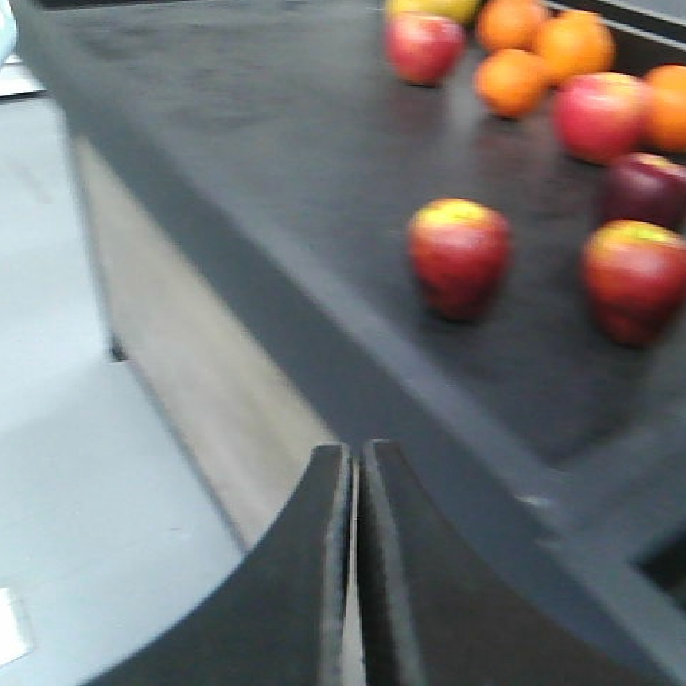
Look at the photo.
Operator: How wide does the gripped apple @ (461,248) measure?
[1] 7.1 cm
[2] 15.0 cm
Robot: 1
